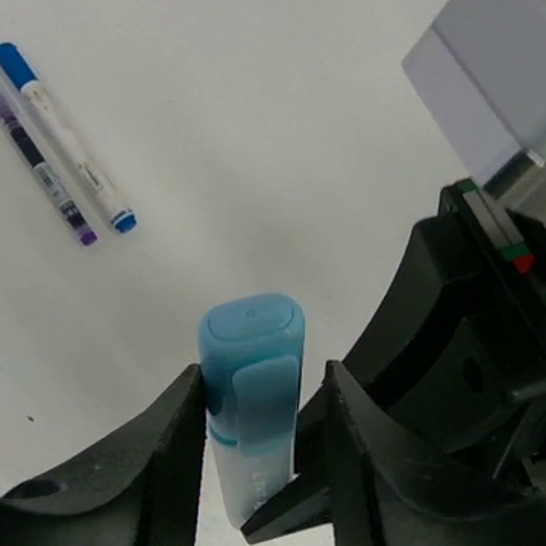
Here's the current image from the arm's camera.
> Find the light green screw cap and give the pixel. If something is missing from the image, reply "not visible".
not visible
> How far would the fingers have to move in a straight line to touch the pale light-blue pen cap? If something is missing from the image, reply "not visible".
0.023 meters away.
